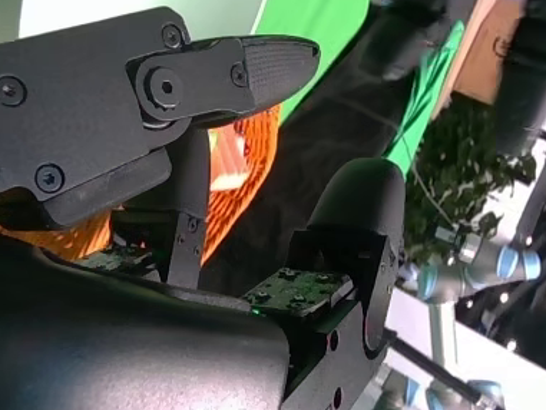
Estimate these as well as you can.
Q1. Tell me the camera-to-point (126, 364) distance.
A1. 76 millimeters

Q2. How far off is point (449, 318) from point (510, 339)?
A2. 5127 millimeters

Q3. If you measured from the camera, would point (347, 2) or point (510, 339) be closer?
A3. point (347, 2)

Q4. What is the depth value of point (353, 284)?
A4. 143 millimeters

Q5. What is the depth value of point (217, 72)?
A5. 120 millimeters

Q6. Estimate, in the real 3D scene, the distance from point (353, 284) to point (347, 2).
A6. 709 millimeters

